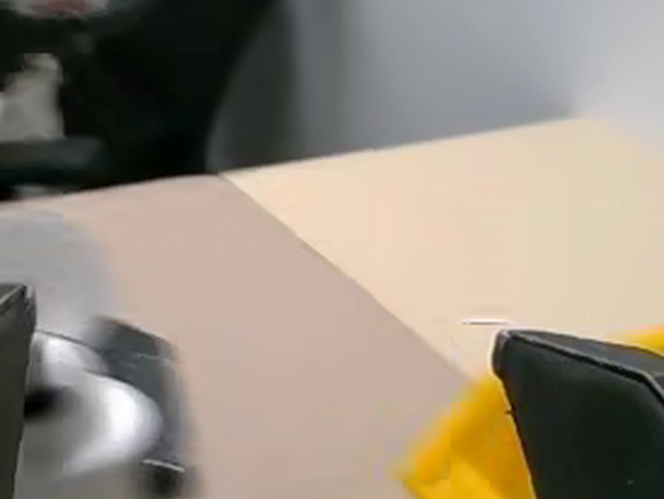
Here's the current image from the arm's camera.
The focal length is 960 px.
1. Give the depth of pixel x=119, y=429 relative to the camera. Measure in cm.
13.6
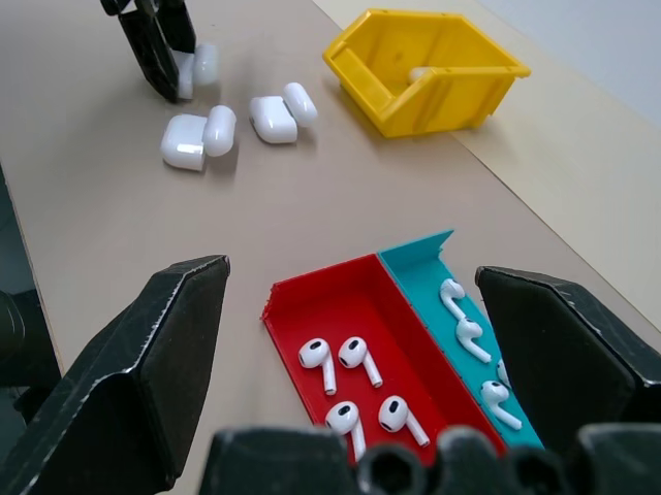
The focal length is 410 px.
2. Give the depth of pixel x=390, y=402 relative to the camera. Measure in cm.
21.8
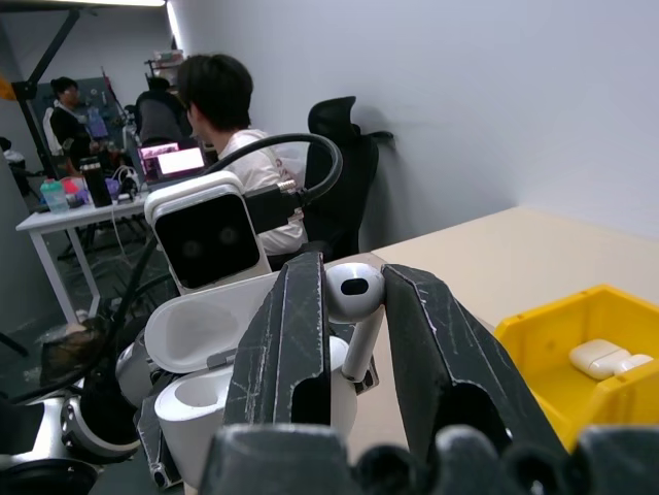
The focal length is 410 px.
3. Give the depth of pixel x=633, y=312 relative to the camera. Measure in cm.
41.0
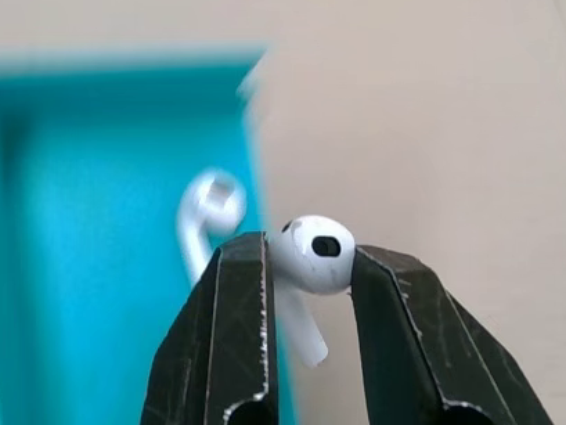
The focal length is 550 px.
4. Give the depth of pixel x=507, y=410 relative to the camera. Measure in cm.
6.2
